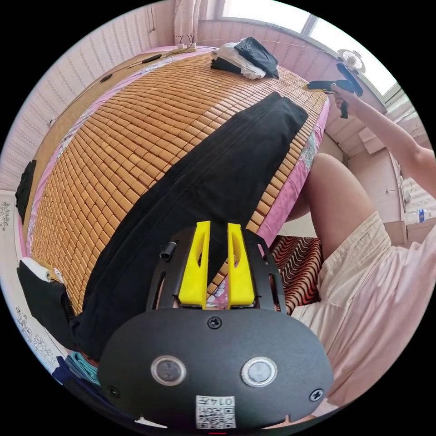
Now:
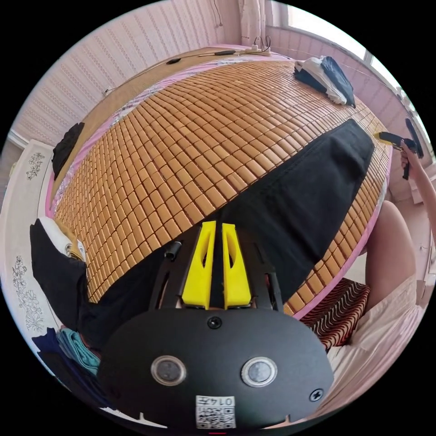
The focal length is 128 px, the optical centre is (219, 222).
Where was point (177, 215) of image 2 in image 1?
[111, 219]
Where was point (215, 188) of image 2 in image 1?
[132, 190]
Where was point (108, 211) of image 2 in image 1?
[68, 234]
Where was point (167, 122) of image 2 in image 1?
[97, 146]
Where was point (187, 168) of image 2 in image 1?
[113, 180]
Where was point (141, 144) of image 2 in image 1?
[80, 170]
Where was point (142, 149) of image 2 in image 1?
[82, 174]
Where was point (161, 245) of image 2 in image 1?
[105, 246]
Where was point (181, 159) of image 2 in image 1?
[108, 174]
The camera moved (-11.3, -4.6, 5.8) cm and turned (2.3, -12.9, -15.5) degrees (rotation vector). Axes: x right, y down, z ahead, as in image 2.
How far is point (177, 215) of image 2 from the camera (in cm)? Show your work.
In image 1: (111, 219)
Lens distortion: too large to triangulate
Depth: about 24.5 cm
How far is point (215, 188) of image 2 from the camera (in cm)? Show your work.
In image 1: (132, 190)
Lens distortion: too large to triangulate
Depth: about 24.6 cm
